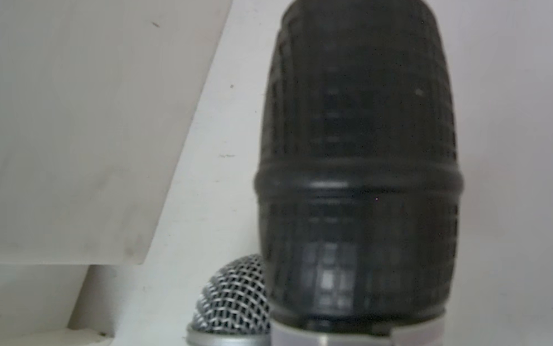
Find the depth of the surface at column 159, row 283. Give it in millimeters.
204

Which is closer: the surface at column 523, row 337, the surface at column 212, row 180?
surface at column 523, row 337

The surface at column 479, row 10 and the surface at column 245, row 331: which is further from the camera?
surface at column 479, row 10

